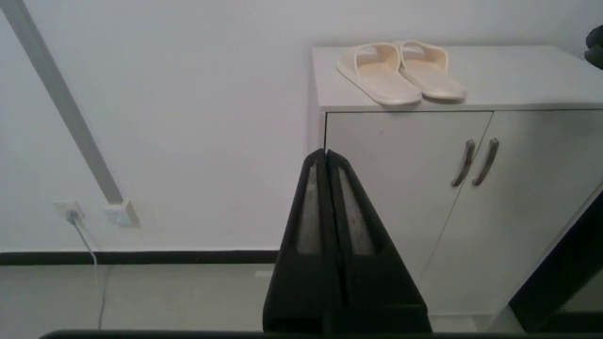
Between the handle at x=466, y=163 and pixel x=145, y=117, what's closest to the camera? The handle at x=466, y=163.
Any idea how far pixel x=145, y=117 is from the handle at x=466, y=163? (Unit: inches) 24.1 inches.
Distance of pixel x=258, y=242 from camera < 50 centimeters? No.
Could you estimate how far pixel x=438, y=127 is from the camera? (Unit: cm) 40.1 centimeters.
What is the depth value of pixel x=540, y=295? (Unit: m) 0.691 meters.
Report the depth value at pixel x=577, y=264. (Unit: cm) 59.9 centimeters.
